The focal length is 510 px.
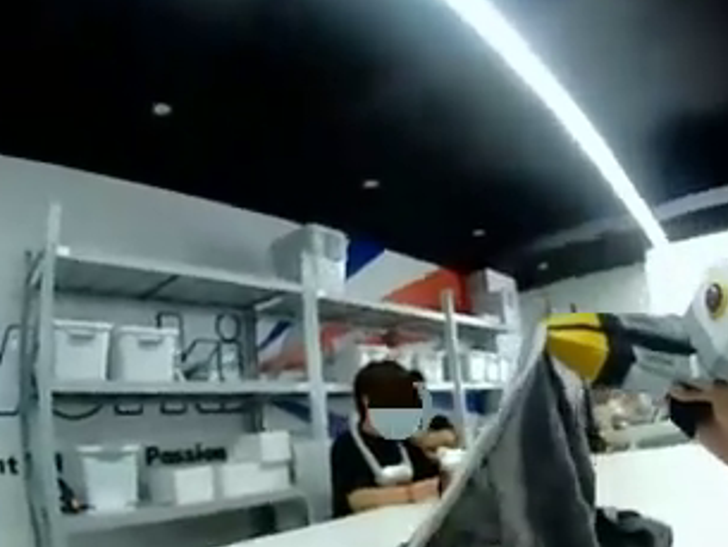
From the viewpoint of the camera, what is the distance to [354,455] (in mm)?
1703

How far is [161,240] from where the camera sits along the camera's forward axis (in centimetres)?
307.8

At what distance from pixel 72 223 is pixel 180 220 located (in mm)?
785

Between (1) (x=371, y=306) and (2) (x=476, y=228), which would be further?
(2) (x=476, y=228)

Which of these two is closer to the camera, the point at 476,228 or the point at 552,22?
the point at 552,22

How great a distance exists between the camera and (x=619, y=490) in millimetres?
1100

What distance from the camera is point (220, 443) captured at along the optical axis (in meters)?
2.944

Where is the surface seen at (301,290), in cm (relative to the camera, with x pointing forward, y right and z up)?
(294.6, -36.2, -9.4)

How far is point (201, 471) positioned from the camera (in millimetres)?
2253

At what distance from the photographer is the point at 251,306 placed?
3.391 meters

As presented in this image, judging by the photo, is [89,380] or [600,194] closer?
[89,380]

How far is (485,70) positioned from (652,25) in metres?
1.087

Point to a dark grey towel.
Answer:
[540,519]

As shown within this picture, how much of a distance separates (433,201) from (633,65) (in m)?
2.059

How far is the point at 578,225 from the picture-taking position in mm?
5356

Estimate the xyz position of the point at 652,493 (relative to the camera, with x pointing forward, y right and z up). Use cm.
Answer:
(97.1, 68.5, -49.9)

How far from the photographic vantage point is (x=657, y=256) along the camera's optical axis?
5.985 meters

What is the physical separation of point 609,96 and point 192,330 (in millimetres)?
3222

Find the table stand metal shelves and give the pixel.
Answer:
[175,383]
